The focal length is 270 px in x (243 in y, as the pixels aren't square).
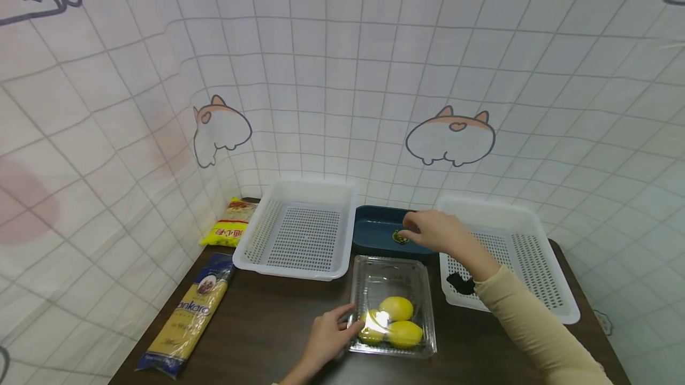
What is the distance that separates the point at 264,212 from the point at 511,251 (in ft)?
2.369

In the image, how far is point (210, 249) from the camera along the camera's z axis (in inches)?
29.70

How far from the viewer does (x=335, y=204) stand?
86.4 cm

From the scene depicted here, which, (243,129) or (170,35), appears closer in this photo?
(170,35)

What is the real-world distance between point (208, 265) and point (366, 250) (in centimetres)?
41.9

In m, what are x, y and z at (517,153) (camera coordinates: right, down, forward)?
(0.431, -0.108, 0.658)

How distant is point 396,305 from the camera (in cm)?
60.3

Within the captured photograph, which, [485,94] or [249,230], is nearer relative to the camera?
[485,94]

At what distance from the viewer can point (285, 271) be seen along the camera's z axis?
606 mm

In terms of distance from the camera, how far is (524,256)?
71.8 cm

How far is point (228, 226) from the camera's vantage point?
76.6 centimetres

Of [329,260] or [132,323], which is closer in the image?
[132,323]

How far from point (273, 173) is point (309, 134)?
207 millimetres

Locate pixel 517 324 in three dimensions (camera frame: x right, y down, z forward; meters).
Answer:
(0.244, 0.206, 0.375)

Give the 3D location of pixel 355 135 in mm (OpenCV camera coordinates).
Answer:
(33, -168, 704)

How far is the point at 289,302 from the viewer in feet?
2.106

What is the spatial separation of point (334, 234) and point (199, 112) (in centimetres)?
49.7

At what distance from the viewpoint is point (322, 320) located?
49.4 cm

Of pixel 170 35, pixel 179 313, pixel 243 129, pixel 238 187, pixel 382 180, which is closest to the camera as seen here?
pixel 170 35

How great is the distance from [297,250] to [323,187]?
23.1 cm

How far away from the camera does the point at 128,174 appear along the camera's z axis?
1.472ft

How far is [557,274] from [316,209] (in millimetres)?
654

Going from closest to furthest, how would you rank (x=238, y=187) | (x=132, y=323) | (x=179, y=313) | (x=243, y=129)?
(x=132, y=323), (x=179, y=313), (x=243, y=129), (x=238, y=187)
